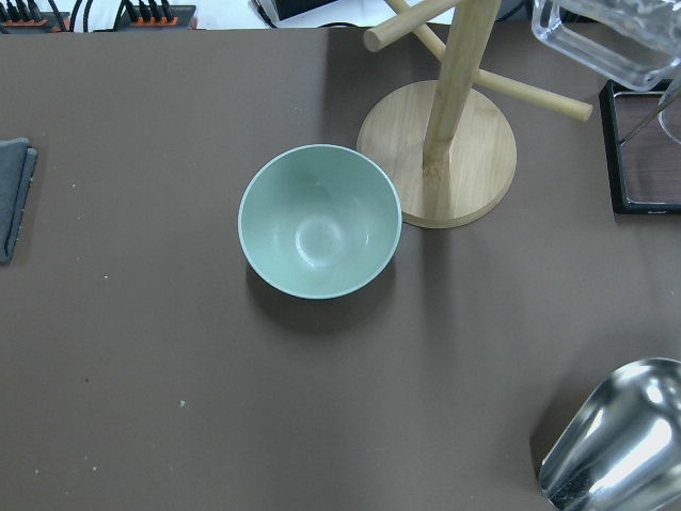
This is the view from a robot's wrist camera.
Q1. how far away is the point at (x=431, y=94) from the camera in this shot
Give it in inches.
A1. 19 in

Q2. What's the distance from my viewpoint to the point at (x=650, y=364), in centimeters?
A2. 39 cm

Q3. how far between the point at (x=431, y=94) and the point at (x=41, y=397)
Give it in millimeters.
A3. 454 mm

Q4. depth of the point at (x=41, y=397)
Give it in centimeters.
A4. 43 cm

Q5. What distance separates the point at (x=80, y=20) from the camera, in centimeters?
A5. 58 cm

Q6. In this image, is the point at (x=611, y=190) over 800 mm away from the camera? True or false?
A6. false

